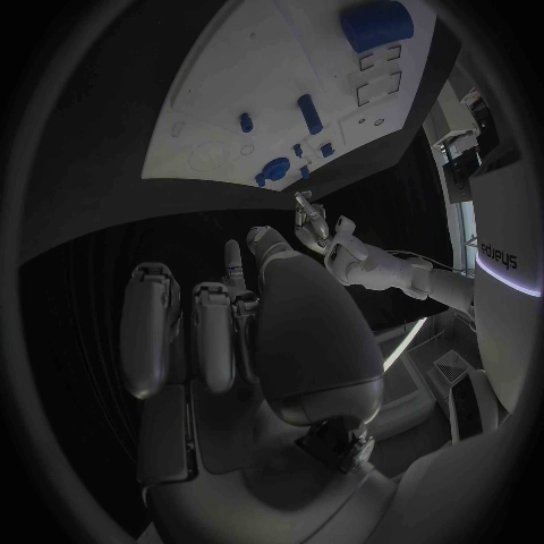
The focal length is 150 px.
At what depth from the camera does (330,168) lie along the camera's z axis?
417mm

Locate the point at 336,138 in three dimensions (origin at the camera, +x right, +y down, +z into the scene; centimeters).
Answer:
(13.7, -21.7, 24.8)

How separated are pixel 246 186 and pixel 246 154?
0.129 meters

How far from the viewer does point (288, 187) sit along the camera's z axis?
473 mm

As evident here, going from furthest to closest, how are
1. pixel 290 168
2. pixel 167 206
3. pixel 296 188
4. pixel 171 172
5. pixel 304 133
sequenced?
pixel 296 188
pixel 290 168
pixel 167 206
pixel 304 133
pixel 171 172

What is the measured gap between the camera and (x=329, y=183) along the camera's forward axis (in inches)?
22.63

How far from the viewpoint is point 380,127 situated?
0.214 metres

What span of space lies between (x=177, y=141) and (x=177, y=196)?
0.138m

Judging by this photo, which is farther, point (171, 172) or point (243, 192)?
point (243, 192)

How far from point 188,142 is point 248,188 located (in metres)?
0.232

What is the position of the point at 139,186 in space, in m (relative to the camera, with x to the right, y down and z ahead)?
(-0.200, -0.106, 0.171)

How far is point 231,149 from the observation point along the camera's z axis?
199 mm

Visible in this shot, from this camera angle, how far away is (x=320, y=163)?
1.185 feet

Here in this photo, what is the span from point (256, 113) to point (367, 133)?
0.268 meters

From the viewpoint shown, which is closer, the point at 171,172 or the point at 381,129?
the point at 171,172

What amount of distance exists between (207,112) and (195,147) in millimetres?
65

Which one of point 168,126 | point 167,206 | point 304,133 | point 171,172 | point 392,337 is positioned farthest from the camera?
point 392,337

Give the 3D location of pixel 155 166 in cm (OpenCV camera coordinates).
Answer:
(-15.3, -11.5, 15.3)

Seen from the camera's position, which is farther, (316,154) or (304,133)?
(316,154)

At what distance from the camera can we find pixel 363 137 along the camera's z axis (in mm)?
256

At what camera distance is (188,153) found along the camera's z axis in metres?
0.167

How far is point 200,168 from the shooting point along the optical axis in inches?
8.23

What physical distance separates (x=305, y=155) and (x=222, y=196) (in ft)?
0.698
